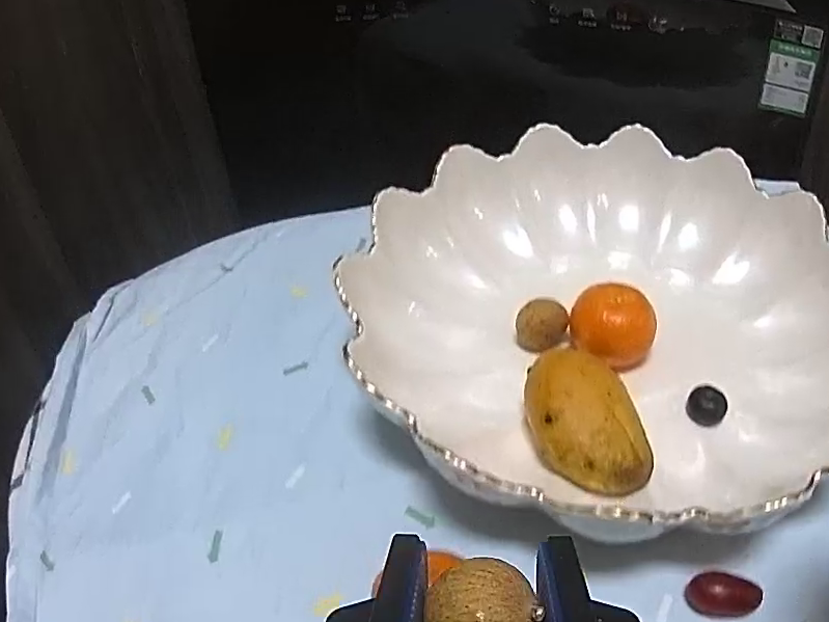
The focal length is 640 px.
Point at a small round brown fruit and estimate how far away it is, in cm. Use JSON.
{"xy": [479, 606], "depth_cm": 10.5}
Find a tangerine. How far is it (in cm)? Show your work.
Pixel: (612, 321)
Endpoints: (576, 298), (651, 344)
Size in the image = √((651 - 576)² + (344 - 298)²) = 88 px
True size ≈ 4.5 cm
Distance from the camera = focal length × true size / size in the image = 640 × 4.5 / 88 = 32.7 cm
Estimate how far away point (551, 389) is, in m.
0.283
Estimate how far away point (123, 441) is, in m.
0.312
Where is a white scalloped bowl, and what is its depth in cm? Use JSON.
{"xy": [762, 307], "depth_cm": 35.3}
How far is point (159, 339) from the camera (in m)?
0.363
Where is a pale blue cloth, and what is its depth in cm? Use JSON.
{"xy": [209, 481], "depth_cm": 29.9}
